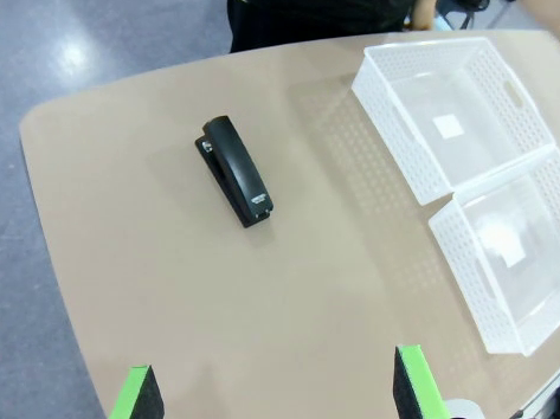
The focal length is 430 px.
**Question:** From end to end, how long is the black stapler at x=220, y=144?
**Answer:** 11.6 cm.

